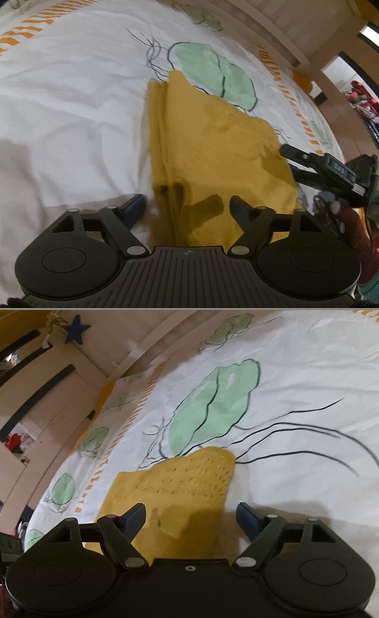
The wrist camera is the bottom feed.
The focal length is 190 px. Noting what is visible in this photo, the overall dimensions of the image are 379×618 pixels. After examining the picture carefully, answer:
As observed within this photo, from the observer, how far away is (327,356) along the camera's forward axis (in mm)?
166

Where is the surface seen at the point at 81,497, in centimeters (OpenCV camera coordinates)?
(-35.1, 11.0, 53.9)

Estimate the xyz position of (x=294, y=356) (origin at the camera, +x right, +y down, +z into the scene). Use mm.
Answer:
(158, -162, 217)

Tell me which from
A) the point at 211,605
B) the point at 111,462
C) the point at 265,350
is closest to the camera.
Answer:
the point at 211,605

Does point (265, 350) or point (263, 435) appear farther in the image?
point (265, 350)

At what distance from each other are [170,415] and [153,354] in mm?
837

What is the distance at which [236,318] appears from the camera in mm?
616

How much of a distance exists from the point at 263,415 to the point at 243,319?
0.65 metres

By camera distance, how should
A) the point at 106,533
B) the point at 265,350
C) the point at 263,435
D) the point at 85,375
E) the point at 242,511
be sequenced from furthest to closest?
the point at 85,375 → the point at 265,350 → the point at 263,435 → the point at 242,511 → the point at 106,533

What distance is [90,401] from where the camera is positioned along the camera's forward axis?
1106 millimetres

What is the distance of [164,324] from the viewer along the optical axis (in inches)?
32.57

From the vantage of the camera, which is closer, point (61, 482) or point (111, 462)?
point (111, 462)

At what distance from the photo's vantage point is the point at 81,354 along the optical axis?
1.08 metres

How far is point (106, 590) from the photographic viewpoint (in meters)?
0.04

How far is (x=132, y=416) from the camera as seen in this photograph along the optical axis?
72.9 cm

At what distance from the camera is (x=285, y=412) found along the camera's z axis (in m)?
0.17

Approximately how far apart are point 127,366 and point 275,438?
1220mm

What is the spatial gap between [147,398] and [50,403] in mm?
737

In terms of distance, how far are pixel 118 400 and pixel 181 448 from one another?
2.503ft

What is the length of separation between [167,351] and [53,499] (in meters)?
0.96

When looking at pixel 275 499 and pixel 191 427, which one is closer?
pixel 275 499

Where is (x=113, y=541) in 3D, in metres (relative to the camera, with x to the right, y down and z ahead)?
(-0.031, 0.032, 0.068)

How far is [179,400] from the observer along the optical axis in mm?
454
